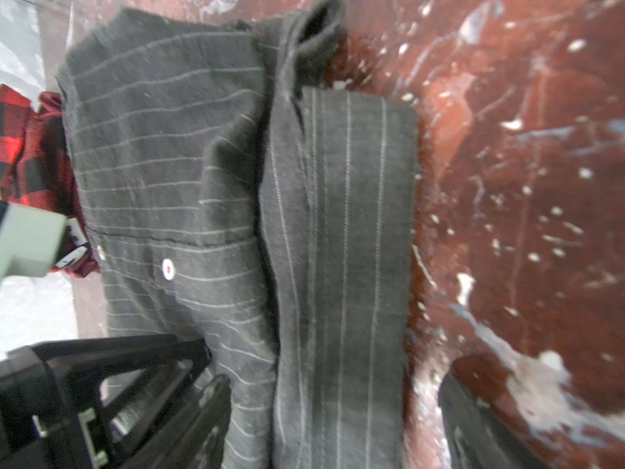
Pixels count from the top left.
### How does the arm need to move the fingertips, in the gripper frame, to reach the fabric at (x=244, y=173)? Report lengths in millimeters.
left: 36 millimeters, up: 59 millimeters and forward: 51 millimeters

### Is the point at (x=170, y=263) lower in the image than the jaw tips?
no

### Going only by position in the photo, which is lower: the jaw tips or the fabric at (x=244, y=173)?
the jaw tips

